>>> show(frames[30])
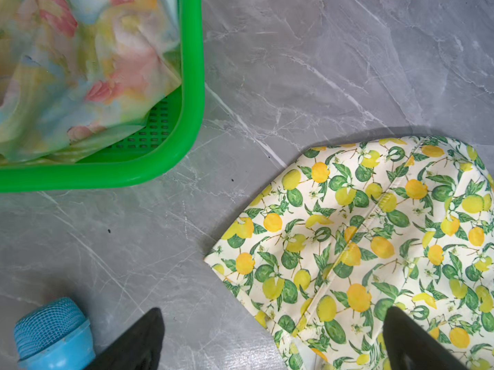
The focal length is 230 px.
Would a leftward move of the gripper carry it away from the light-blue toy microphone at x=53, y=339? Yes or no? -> no
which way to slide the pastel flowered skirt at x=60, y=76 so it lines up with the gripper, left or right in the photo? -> right
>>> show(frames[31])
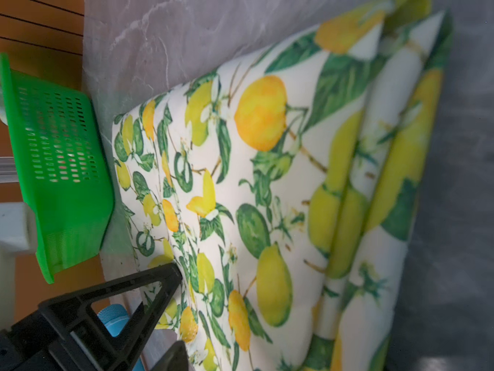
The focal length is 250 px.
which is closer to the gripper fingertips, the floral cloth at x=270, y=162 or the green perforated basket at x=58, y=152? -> floral cloth
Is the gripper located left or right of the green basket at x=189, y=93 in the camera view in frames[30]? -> right
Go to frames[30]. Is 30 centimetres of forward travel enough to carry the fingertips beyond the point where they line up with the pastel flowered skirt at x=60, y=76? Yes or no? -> yes
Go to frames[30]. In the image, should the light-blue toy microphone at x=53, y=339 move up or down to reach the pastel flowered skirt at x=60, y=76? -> up
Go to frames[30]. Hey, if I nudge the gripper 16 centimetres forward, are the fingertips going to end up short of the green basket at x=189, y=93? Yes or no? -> no
